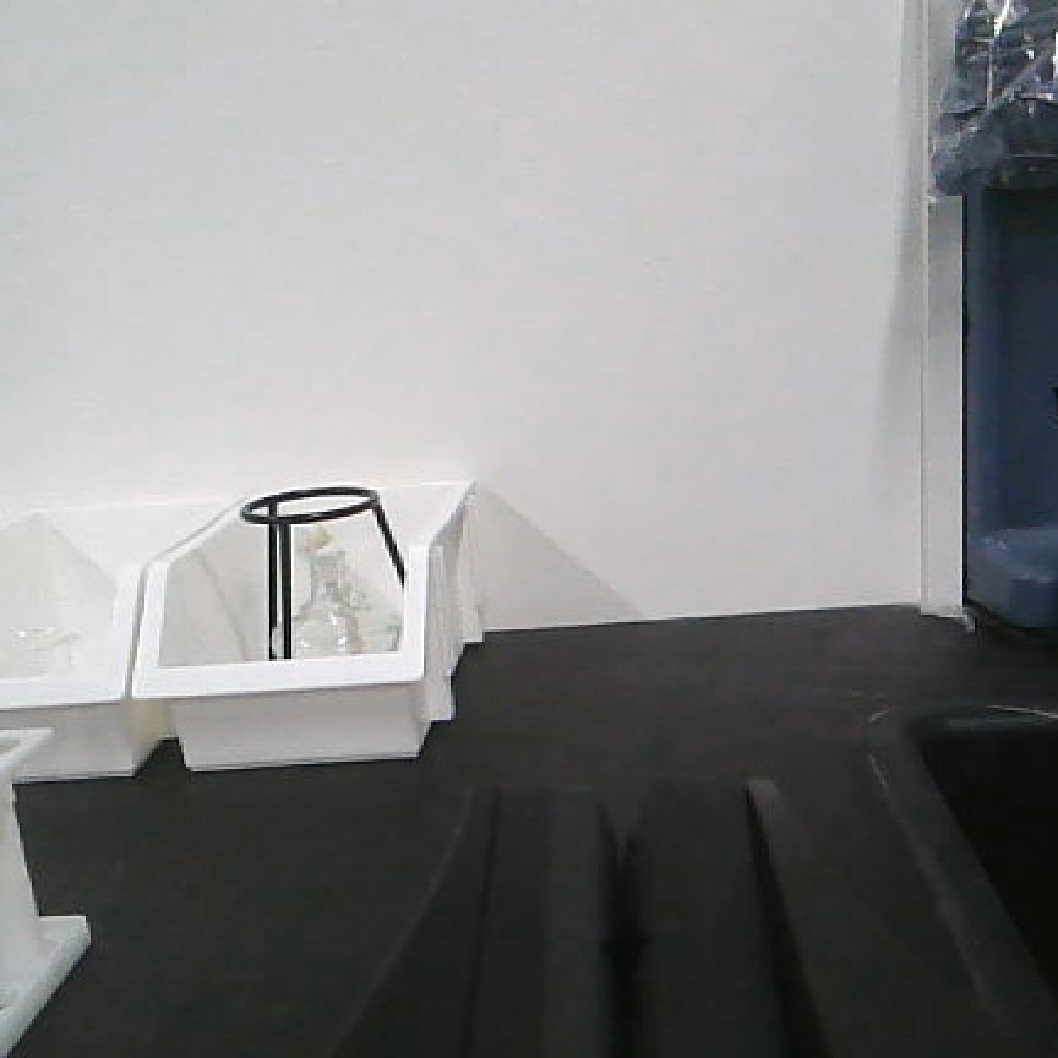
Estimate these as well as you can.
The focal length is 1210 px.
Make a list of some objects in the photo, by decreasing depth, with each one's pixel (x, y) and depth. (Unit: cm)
black metal ring stand: [265, 510]; 74.2 cm
clear glass bottle: [329, 623]; 72.6 cm
white plastic bin: [202, 650]; 71.0 cm

